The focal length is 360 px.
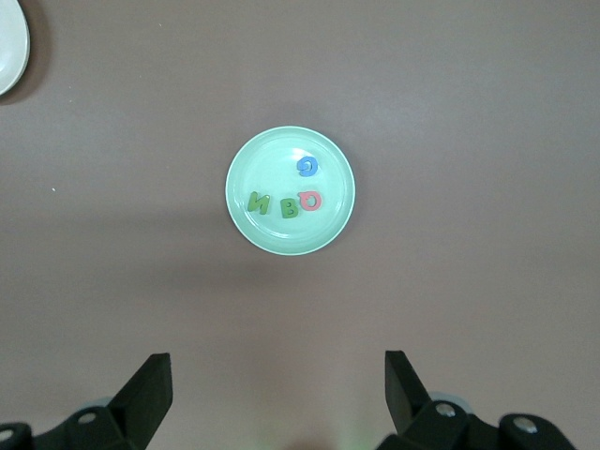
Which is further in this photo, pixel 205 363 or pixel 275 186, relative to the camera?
pixel 205 363

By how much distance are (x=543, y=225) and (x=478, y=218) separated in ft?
0.346

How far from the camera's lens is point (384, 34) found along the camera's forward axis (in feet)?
1.746

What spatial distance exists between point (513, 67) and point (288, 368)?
603mm

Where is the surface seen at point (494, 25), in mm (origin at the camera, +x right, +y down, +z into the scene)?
(282, -294, 526)

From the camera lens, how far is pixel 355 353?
62.7 cm

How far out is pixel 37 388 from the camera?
2.151 feet

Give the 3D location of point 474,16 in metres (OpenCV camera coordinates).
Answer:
(0.252, -0.307, 0.524)

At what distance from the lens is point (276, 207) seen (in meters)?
0.581

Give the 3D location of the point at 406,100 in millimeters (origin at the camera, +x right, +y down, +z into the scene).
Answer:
(158, -191, 548)

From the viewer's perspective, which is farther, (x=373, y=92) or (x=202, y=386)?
(x=202, y=386)

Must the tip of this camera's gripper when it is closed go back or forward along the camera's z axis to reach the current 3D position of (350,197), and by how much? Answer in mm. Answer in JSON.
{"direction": "forward", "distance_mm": 393}

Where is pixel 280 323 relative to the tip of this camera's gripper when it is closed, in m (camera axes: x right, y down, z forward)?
(-0.026, 0.107, 0.457)

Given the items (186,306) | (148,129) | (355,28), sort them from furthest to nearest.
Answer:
(186,306) → (148,129) → (355,28)

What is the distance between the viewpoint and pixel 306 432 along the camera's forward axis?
0.658 metres

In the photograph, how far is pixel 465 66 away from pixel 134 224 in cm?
57.4

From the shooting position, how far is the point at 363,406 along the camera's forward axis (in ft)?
2.120

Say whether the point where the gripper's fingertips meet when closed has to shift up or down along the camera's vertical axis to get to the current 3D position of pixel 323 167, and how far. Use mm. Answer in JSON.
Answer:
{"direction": "up", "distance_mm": 152}

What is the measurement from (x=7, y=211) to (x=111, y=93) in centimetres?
26.7

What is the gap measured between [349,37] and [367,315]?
0.440m

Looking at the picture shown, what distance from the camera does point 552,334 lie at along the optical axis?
61.2cm

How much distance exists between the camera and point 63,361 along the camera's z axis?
2.114 feet

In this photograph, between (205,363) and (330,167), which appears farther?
(205,363)

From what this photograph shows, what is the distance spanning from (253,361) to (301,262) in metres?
0.198

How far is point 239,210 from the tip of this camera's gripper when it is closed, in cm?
42.5

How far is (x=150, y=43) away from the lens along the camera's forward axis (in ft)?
1.779

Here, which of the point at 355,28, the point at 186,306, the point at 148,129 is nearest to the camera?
the point at 355,28
